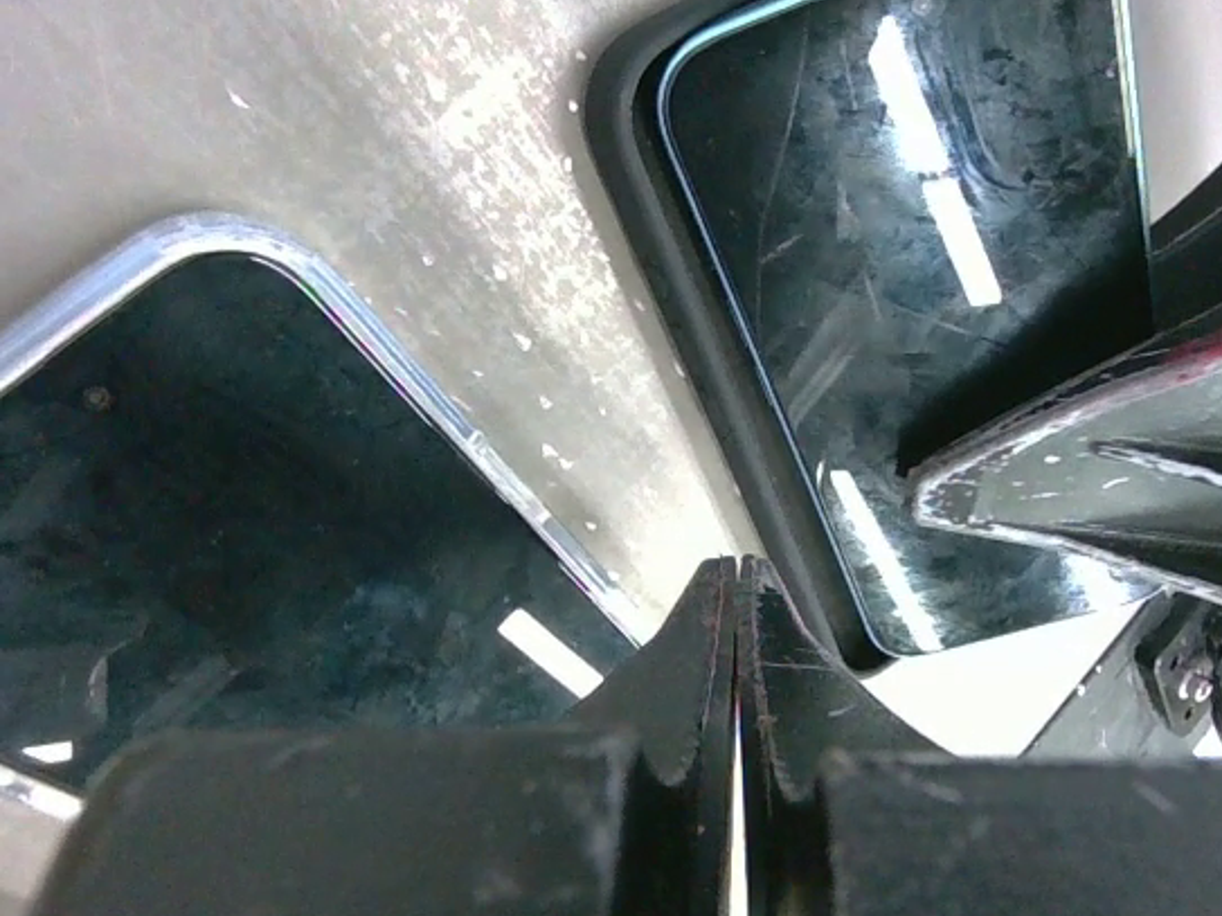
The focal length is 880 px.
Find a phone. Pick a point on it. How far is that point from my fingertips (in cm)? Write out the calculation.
Where the fingertips would meet: pixel (737, 583), depth ≈ 14.9 cm
Phone: pixel (903, 140), depth ≈ 14.1 cm
Forward = object depth - fingertip depth = 14.1 - 14.9 = -0.8 cm
Right of the fingertips ≈ 2.7 cm
Down from the fingertips ≈ -7.2 cm
Distance = √(forward² + right² + down²) = √((-0.8)² + 2.7² + (-7.2)²) = 7.7 cm
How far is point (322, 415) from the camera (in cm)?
11.8
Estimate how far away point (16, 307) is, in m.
0.104
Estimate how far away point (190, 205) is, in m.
0.111
